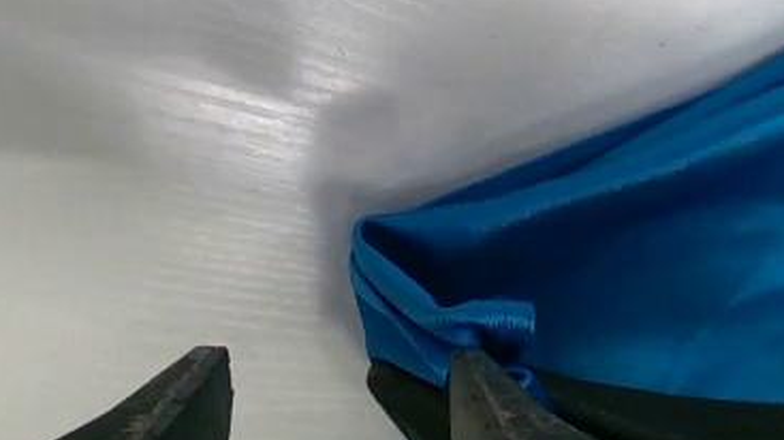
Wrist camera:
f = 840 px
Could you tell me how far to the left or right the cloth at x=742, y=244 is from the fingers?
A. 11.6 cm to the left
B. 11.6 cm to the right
B

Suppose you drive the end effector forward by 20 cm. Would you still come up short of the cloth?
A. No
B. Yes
A

